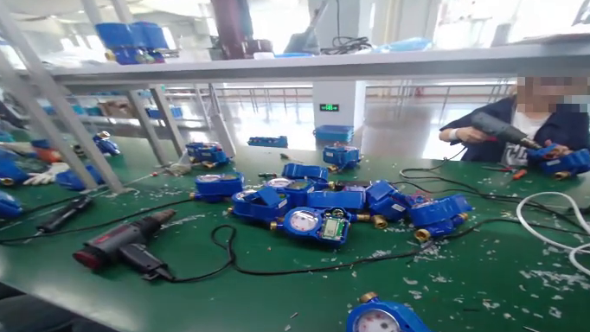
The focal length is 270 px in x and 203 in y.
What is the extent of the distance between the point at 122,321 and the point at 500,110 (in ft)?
4.89

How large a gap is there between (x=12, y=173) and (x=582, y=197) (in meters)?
1.98

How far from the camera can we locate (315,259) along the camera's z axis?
1.751ft

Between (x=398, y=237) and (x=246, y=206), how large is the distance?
0.39 meters

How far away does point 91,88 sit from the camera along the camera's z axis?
39.65 inches

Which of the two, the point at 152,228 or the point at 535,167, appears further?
the point at 535,167

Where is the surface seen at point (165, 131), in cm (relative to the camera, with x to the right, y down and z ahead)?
(-50.8, -16.4, 118.4)

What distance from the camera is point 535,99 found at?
99.6cm

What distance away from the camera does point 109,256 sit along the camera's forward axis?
55.6 cm

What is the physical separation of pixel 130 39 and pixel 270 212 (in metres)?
0.62

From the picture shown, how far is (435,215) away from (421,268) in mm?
165

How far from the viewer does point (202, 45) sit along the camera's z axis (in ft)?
2.16

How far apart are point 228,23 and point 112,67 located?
1.135 ft

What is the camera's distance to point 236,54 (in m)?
0.66

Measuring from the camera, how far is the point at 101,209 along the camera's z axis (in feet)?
2.86

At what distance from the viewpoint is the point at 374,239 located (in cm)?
59.4

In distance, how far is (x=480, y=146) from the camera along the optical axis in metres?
1.15

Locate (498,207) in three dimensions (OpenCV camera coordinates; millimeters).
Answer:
(582, 155, 713)

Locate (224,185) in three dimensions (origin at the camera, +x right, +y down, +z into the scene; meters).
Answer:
(-0.204, 0.083, 0.818)
